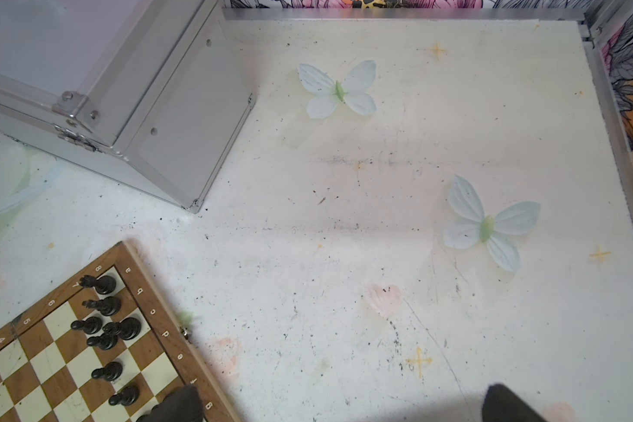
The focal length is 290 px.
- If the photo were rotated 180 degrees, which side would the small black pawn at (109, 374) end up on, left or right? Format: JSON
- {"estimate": "right"}
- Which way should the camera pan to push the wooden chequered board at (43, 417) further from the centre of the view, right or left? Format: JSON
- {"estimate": "right"}
